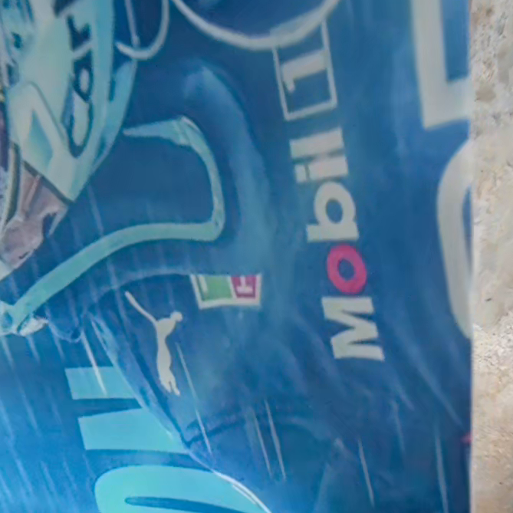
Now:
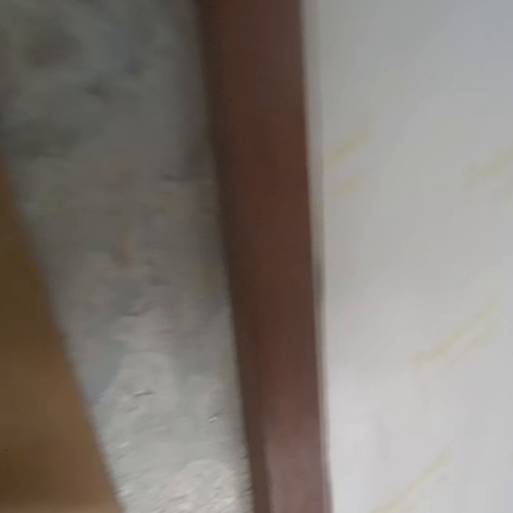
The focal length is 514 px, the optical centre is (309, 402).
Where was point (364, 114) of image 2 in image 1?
out of view
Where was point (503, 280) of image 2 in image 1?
out of view
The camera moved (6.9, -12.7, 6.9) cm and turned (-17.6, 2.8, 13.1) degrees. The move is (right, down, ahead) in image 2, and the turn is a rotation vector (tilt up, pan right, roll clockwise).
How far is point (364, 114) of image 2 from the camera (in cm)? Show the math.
In image 1: out of view, so can't triangulate
Depth ≈ 11.3 cm
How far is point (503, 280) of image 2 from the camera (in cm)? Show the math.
In image 1: out of view, so can't triangulate
Depth ≈ 14.8 cm
